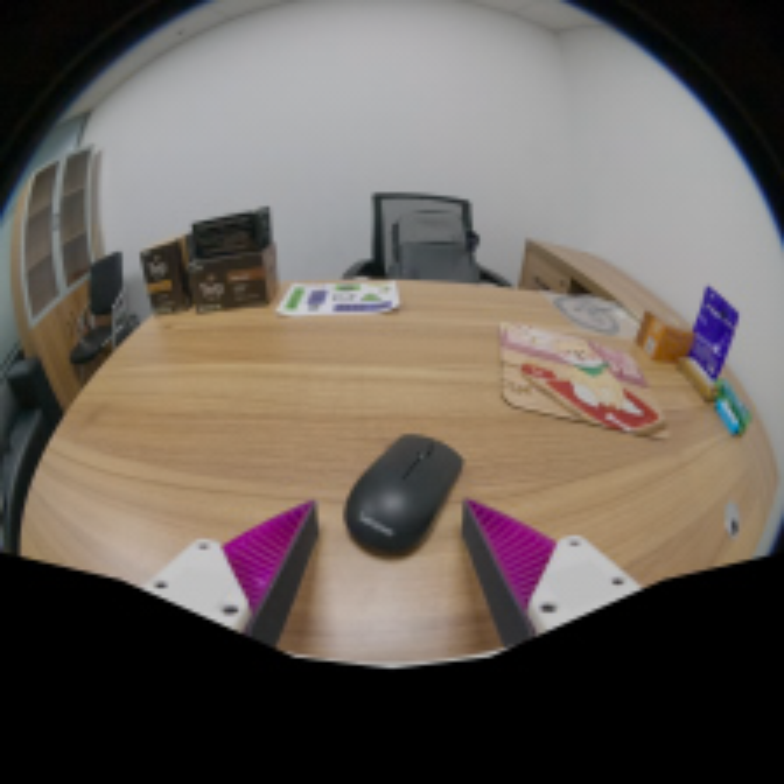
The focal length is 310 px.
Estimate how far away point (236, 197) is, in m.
1.271
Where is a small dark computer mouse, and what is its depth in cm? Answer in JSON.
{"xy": [393, 505], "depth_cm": 18.3}
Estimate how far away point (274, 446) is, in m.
0.254
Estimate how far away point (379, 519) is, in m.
0.177
